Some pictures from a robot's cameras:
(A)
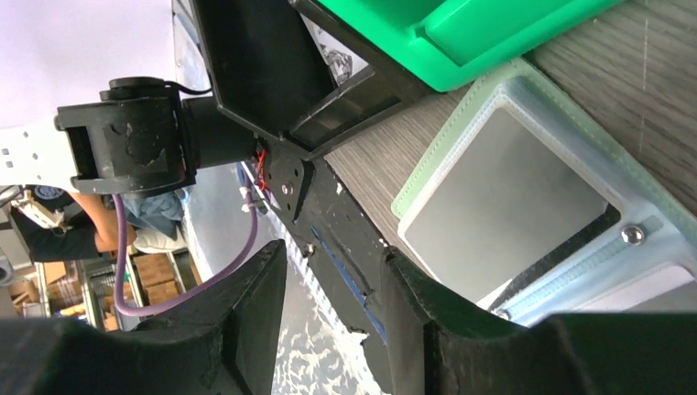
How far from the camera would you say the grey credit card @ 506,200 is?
16 centimeters

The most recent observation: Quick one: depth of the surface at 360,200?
27 centimeters

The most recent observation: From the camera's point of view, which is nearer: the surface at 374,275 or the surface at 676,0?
The surface at 676,0

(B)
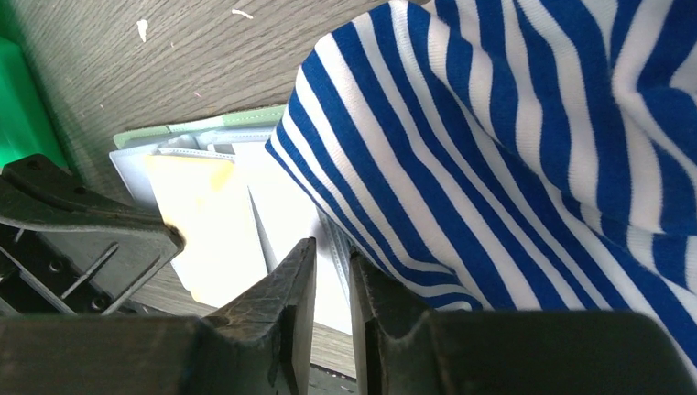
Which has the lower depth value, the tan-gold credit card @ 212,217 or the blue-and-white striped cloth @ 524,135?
The blue-and-white striped cloth

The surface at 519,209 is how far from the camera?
9 centimeters

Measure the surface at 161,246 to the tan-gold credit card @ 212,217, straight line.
3 centimeters

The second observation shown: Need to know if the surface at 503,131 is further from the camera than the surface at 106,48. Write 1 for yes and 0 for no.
0

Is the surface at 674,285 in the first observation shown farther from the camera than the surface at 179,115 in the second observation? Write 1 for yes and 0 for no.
0

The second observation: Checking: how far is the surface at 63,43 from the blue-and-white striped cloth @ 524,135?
25 centimeters

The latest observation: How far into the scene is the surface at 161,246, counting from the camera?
19 centimeters

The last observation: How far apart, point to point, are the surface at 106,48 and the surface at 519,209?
20 centimeters

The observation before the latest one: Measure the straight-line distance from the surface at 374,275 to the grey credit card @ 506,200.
13 centimeters

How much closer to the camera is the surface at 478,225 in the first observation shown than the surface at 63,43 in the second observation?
4 centimeters

